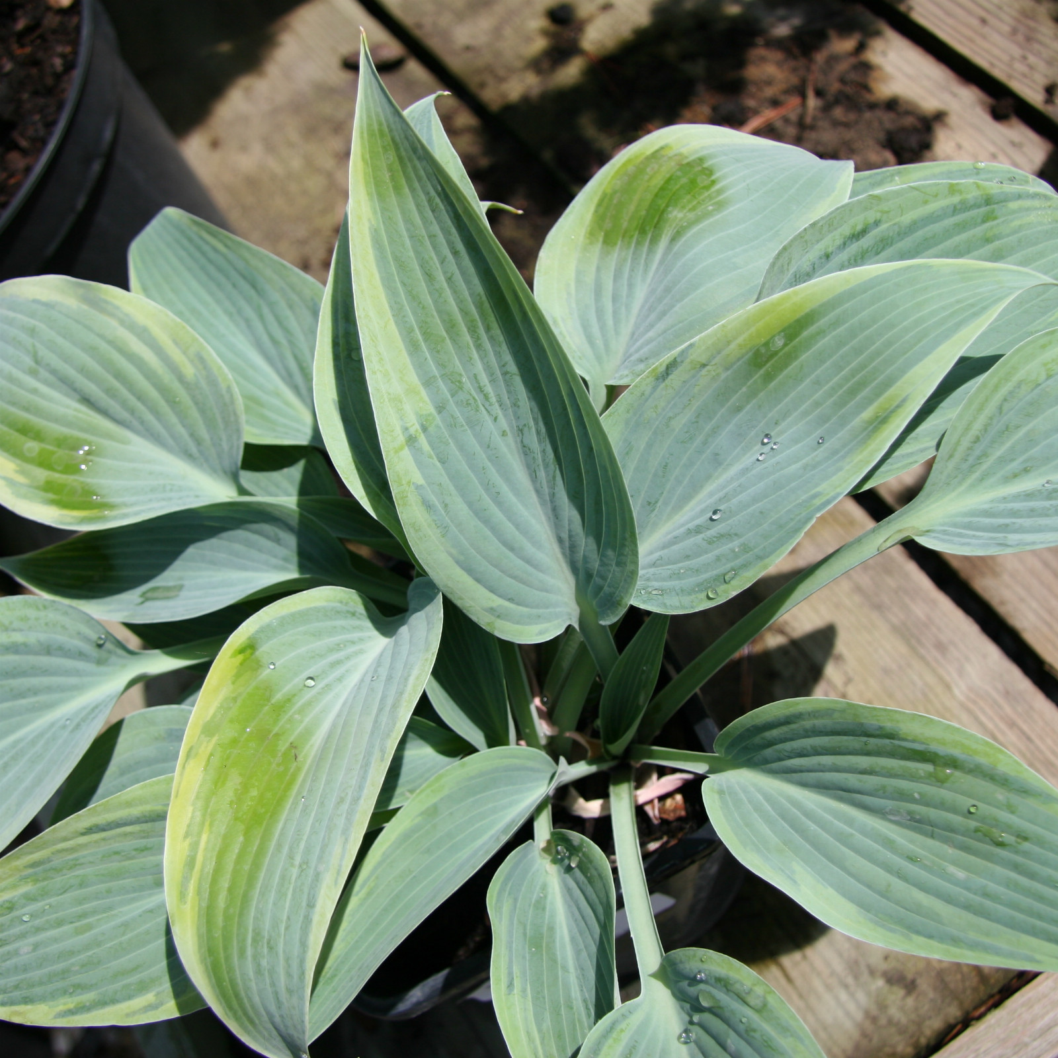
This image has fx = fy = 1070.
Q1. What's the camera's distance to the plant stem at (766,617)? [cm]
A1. 36.8 cm

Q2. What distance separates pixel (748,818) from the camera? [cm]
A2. 32.2 cm

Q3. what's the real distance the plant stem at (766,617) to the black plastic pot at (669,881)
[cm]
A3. 10.2 cm

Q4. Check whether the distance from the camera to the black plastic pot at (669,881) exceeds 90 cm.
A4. no

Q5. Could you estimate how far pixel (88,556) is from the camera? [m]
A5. 0.390 m

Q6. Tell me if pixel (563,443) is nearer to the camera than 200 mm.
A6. no

